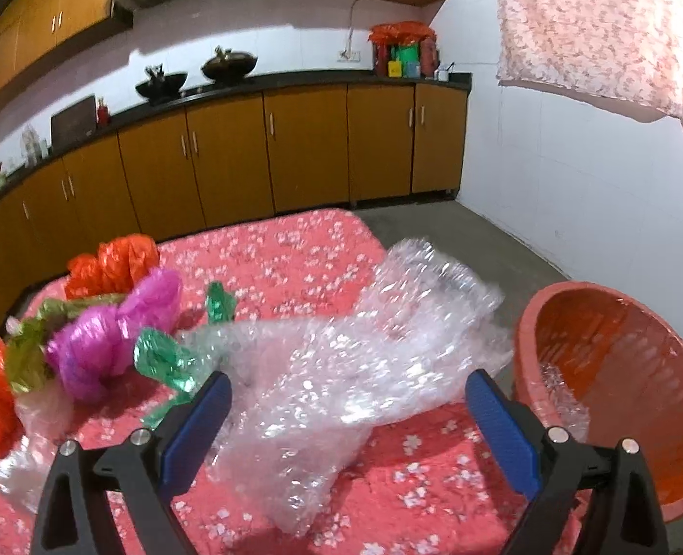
Input: Estimate depth: the spot at pixel 115,271.
Output: around 23.5 cm
Input: Has the spot at pixel 392,119 got more than 62 cm of space between it and the camera? Return a boolean.
Output: true
Input: Give me the depth of the spot at pixel 228,340.
Output: around 13.5 cm
Input: Which is closer to the camera if you compare the spot at pixel 473,443 and the spot at pixel 473,194?
Output: the spot at pixel 473,443
Input: Give me the range from the camera to the spot at pixel 404,338.
Output: around 15.4 cm
